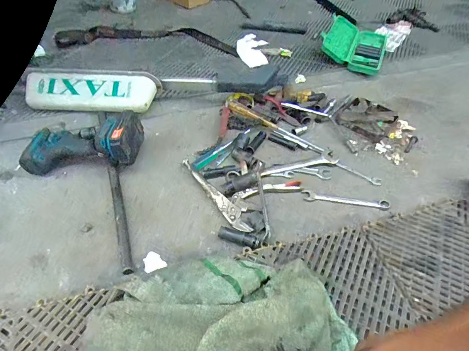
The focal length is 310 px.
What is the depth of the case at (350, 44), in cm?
110.7
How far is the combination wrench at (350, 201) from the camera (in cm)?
66.5
